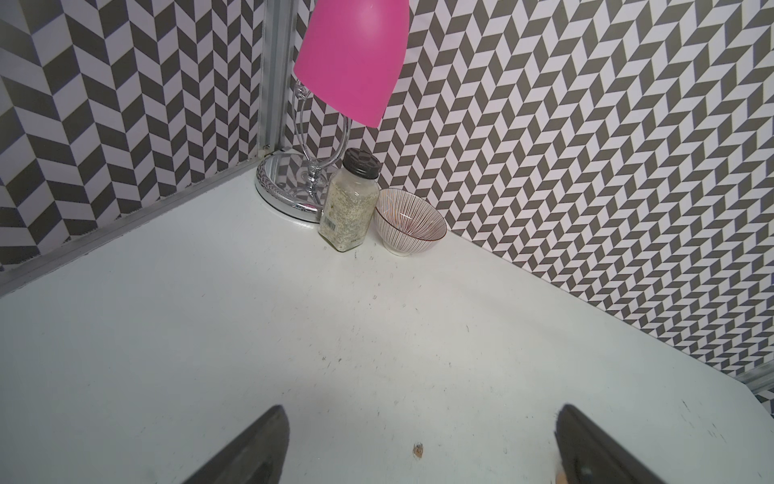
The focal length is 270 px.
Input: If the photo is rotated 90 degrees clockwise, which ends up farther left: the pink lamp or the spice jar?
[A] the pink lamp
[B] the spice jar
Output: B
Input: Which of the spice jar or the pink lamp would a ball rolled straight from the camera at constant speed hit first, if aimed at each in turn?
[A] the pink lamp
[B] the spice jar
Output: A
